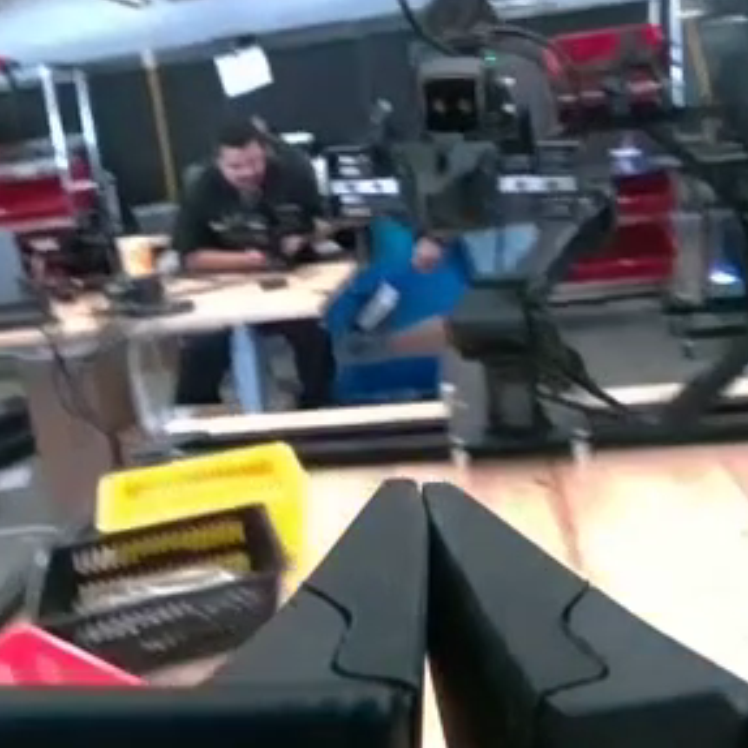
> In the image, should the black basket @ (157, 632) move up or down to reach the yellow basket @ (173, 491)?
Up
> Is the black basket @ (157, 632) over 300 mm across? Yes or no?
No
